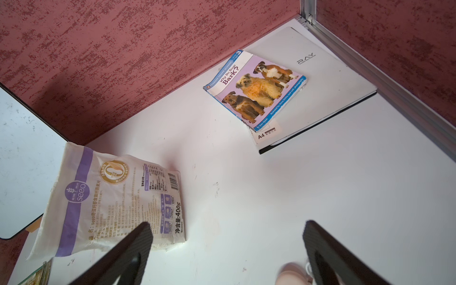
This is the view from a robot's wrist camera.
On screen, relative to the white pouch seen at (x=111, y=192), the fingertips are lower.
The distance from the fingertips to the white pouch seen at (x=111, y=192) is 25 centimetres.
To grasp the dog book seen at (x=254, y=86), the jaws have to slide right.
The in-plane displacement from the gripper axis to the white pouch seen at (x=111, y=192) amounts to 19 centimetres left and 10 centimetres down.
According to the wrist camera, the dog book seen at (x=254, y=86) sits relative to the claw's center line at 2 centimetres up.
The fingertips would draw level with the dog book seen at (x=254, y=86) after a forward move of 34 centimetres.
